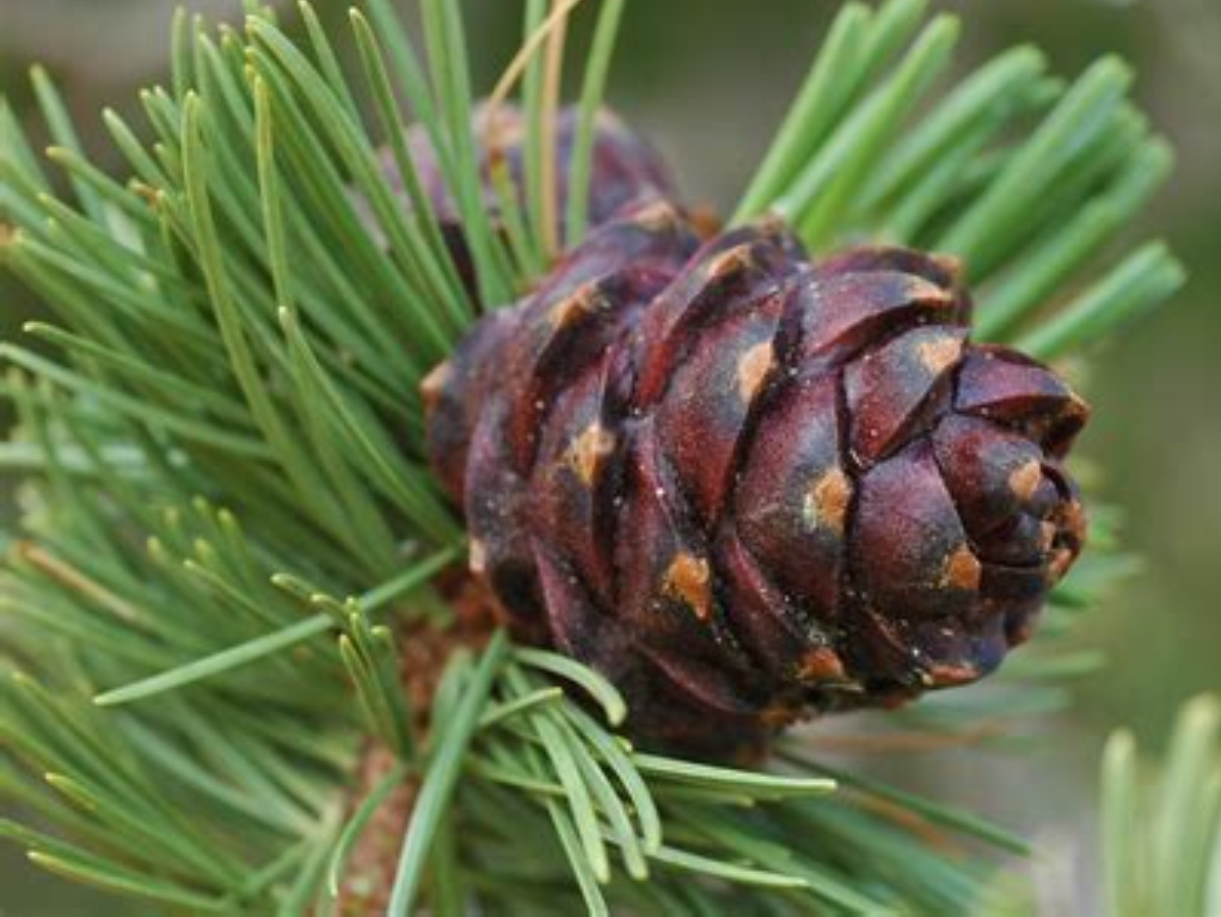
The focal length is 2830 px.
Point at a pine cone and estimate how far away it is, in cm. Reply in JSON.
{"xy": [753, 473], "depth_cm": 26.4}
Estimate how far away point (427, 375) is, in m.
0.290
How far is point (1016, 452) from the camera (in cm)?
26.1
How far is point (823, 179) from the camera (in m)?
0.315
